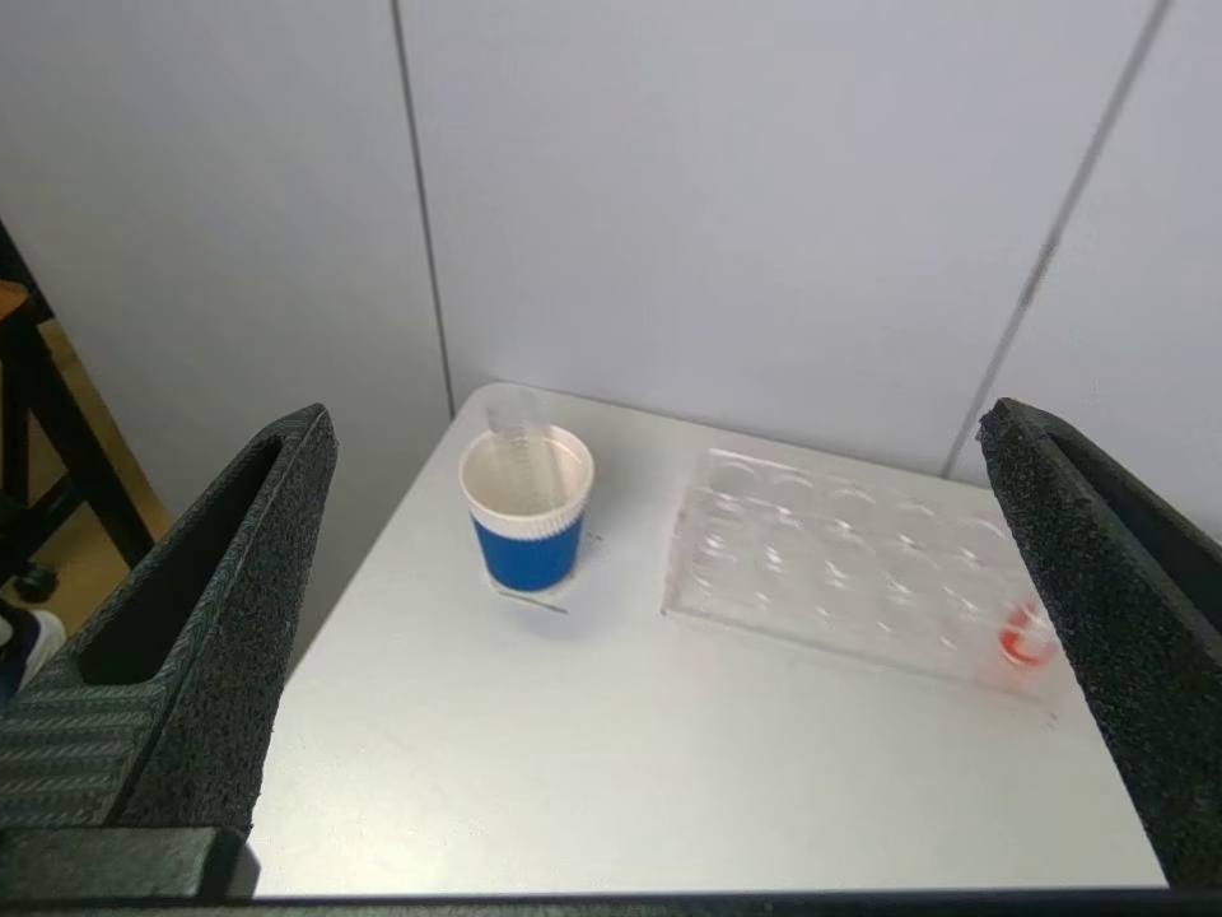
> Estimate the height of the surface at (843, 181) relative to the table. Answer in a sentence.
It's 0.228 m up.
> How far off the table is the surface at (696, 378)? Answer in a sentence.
Its height is 0.052 m.
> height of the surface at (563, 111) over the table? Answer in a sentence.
It's 0.247 m up.
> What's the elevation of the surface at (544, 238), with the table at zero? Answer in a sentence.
Its height is 0.153 m.
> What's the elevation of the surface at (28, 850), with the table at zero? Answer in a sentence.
Its height is 0.385 m.
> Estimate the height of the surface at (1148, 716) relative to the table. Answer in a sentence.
It's 0.372 m up.
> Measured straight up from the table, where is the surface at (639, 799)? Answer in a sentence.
Its height is 0.000 m.
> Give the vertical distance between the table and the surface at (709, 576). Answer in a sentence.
Its height is 0.018 m.
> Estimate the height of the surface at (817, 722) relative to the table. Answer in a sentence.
Its height is 0.000 m.
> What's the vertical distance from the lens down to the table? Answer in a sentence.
The camera is at 0.448 m.
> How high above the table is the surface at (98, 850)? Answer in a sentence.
It's 0.385 m up.
